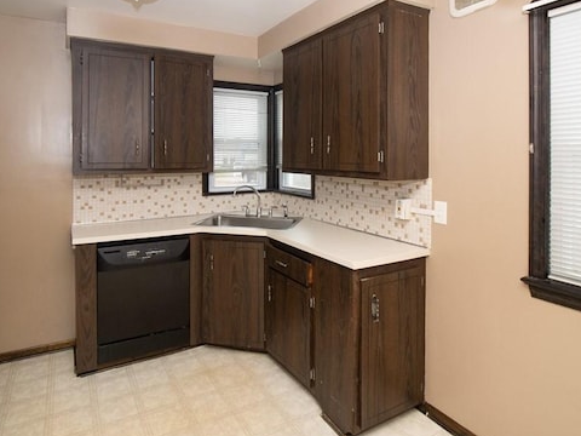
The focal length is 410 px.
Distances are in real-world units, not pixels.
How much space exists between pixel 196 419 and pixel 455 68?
2.34 meters

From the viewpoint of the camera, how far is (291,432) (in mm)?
2210

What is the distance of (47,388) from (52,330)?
2.04 ft

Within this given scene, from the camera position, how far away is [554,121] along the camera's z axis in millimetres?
1723

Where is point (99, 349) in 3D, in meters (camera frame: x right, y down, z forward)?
(-1.29, 0.88, 2.77)

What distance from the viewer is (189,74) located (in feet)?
10.3

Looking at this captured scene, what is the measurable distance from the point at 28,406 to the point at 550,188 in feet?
9.79

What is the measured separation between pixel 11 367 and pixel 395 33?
3.29 metres

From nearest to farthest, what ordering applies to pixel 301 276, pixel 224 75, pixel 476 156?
1. pixel 476 156
2. pixel 301 276
3. pixel 224 75

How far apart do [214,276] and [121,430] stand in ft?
3.78

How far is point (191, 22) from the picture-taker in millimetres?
2986

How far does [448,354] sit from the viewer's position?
223 cm

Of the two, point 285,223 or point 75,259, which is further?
point 285,223

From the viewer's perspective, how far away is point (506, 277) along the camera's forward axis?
1.93m

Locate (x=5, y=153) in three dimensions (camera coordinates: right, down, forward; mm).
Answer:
(-2026, -461, 2869)

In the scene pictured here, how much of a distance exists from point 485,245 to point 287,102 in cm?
169

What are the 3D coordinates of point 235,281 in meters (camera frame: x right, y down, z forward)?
(-0.41, 0.47, 3.04)

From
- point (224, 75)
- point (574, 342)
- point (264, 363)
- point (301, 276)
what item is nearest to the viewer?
point (574, 342)

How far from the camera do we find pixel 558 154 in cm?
172

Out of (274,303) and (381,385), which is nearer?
(381,385)

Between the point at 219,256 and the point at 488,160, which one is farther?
the point at 219,256

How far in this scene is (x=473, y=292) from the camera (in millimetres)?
2081

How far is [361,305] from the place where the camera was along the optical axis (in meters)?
2.08
